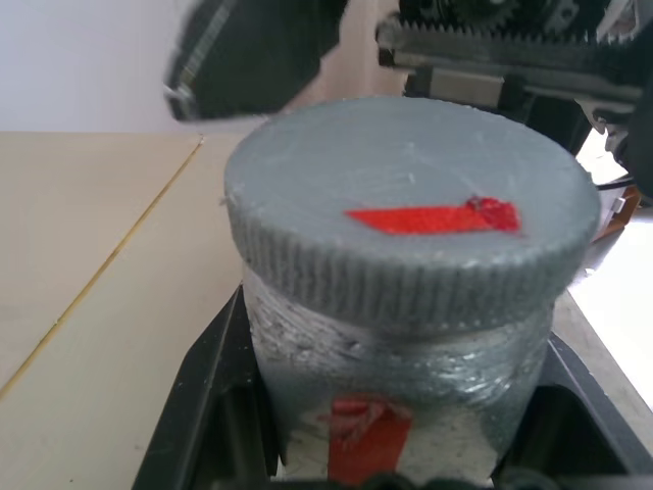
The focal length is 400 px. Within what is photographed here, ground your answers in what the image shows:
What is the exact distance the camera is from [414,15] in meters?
0.091

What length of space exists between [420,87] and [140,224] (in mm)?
352

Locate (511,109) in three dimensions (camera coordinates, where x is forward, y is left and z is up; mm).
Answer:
(89, -41, 31)

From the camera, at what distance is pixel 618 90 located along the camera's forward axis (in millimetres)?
81

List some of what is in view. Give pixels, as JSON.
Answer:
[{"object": "small clear cylindrical jar", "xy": [388, 409]}]

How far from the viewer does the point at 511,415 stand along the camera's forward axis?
0.061 metres

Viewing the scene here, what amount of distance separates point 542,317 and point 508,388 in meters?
0.011

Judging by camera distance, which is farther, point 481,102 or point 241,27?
point 481,102

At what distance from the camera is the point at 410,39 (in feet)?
0.304

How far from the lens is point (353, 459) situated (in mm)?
61

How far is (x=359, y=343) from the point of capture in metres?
0.052

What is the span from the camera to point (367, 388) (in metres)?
0.054

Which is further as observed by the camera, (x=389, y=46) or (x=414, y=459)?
(x=389, y=46)

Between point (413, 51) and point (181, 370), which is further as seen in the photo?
point (413, 51)

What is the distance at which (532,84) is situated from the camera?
0.084 metres

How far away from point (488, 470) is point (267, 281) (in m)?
0.048

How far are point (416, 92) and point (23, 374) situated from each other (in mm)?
278

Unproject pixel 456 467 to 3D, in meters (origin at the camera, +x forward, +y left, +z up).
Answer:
(0.062, -0.020, -0.034)
